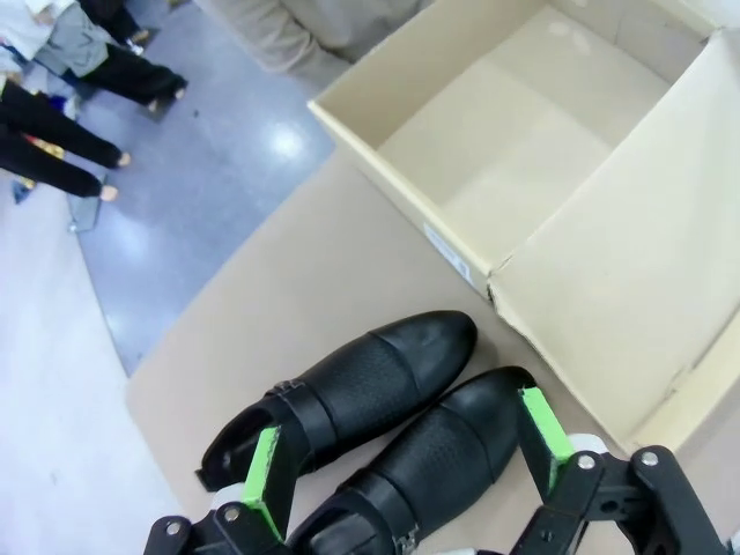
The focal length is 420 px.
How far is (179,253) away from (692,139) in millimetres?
1752

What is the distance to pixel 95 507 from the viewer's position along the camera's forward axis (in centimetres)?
147.4

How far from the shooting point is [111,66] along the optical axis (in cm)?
139.1

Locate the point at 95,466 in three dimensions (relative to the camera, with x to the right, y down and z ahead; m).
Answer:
(-1.299, 0.764, 1.503)

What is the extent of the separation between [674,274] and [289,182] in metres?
1.43

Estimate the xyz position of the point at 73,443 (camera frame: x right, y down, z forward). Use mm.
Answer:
(-1497, 703, 1582)

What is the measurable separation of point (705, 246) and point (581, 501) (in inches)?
12.70

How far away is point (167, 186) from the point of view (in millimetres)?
1729

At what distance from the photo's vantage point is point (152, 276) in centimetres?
165.2

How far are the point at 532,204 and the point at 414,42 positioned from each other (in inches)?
7.54

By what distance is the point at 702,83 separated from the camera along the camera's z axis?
23.2 cm

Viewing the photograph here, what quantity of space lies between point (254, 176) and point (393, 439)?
1461 millimetres

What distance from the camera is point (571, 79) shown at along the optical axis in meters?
0.38

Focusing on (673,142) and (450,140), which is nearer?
(673,142)

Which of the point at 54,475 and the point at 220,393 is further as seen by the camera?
the point at 54,475

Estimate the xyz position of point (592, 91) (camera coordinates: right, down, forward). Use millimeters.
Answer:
(232, -226, 374)

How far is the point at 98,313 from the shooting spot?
1685mm

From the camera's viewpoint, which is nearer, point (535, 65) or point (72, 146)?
point (535, 65)

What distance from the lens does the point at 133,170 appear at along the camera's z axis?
184.3cm

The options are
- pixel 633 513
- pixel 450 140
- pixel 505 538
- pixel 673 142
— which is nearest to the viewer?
pixel 633 513

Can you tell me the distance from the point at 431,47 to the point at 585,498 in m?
0.41

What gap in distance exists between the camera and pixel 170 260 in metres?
1.63

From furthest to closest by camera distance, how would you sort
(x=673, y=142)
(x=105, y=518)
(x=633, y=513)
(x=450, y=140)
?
1. (x=105, y=518)
2. (x=450, y=140)
3. (x=673, y=142)
4. (x=633, y=513)
